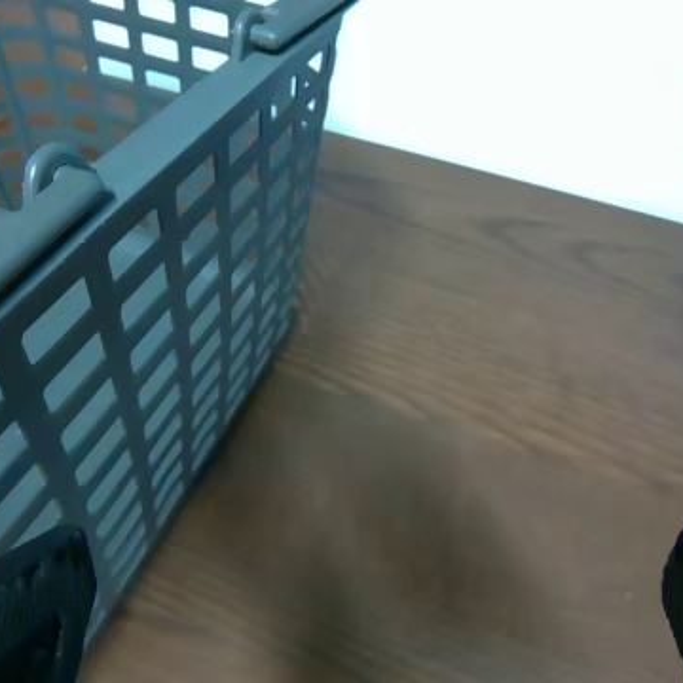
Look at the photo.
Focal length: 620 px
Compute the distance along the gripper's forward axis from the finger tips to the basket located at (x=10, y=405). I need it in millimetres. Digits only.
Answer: 63
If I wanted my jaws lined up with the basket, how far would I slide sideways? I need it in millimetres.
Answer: left by 93
